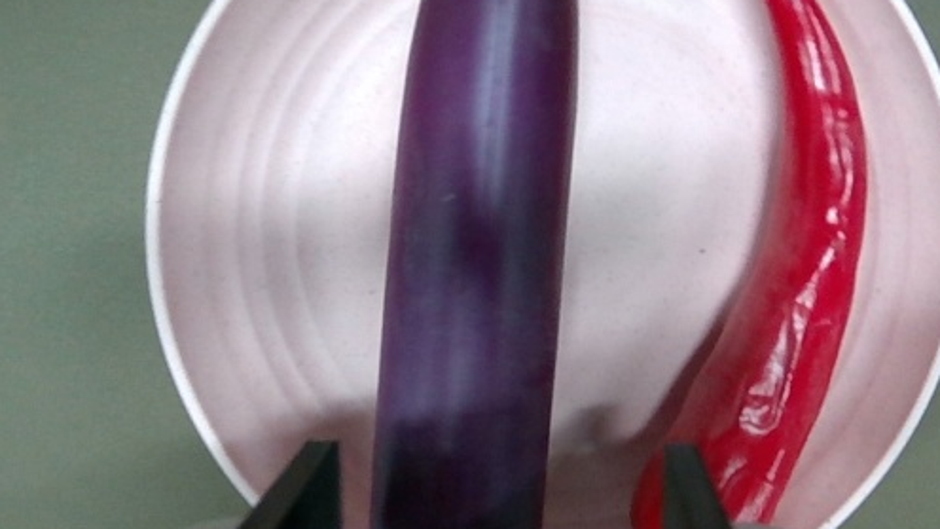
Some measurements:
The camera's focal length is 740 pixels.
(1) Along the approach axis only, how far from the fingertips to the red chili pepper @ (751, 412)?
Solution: 1.1 centimeters
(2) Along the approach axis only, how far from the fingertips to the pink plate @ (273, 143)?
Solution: 2.6 centimeters
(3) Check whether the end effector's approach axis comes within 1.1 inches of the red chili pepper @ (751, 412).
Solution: No
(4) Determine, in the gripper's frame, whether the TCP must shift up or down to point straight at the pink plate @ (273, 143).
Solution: Up
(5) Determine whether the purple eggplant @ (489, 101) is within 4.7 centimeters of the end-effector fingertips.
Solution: No
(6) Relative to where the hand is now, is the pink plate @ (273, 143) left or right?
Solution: Left
